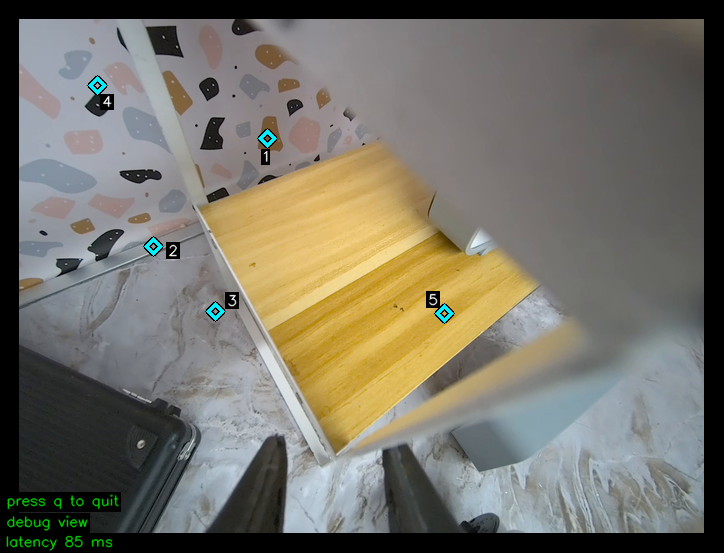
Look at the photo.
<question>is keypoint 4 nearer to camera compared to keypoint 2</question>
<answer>Yes</answer>
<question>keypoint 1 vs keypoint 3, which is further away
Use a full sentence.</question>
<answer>Measured from the camera, the farther of keypoint 1 and keypoint 3 is keypoint 1.</answer>
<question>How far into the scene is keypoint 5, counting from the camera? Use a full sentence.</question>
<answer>Keypoint 5 has a depth from the camera of 20.6 cm.</answer>
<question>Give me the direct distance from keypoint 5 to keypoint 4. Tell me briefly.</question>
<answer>Straight-line distance, keypoint 5 to keypoint 4: 37.1 cm.</answer>
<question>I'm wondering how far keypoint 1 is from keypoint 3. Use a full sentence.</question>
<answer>The real-world distance between keypoint 3 and keypoint 1 is approximately 24.2 cm.</answer>
